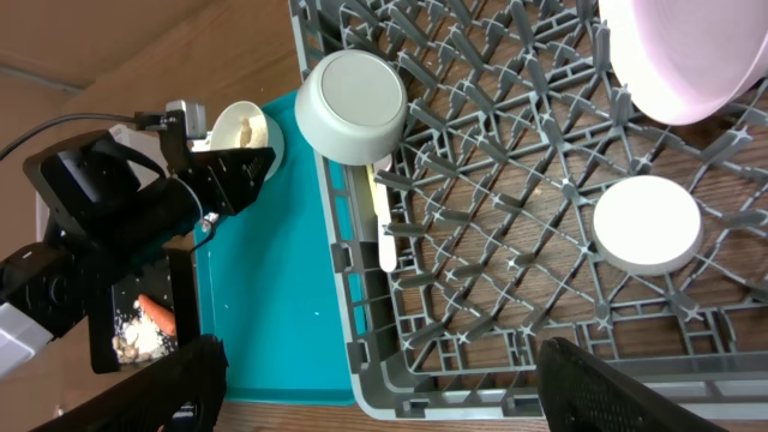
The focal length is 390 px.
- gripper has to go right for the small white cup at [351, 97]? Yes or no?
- no
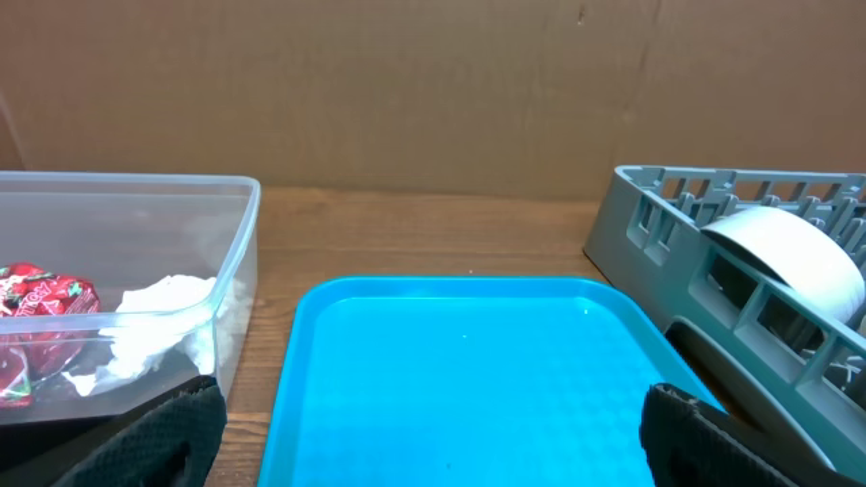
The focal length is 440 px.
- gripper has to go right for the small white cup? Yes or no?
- yes
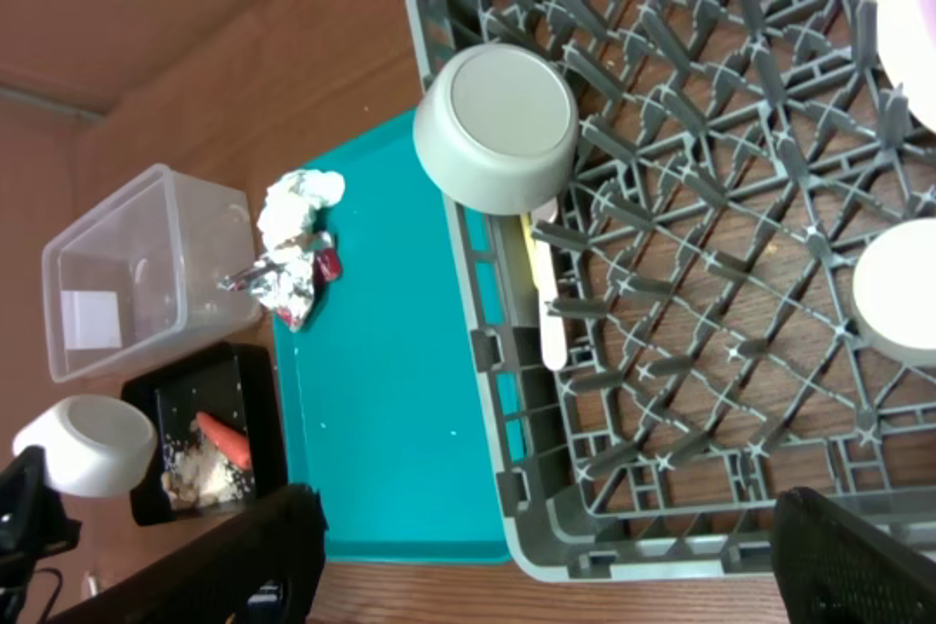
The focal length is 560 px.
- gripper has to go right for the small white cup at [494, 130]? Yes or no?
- no
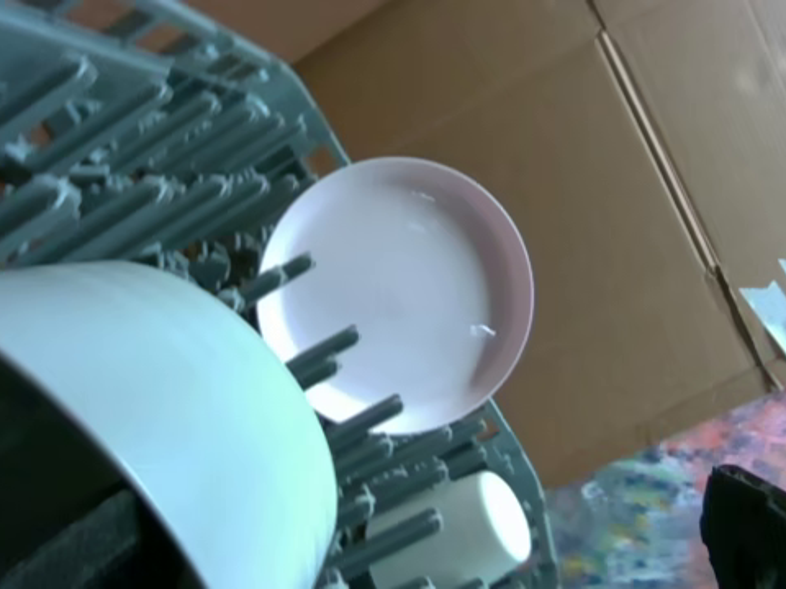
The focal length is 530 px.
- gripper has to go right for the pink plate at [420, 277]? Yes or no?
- no
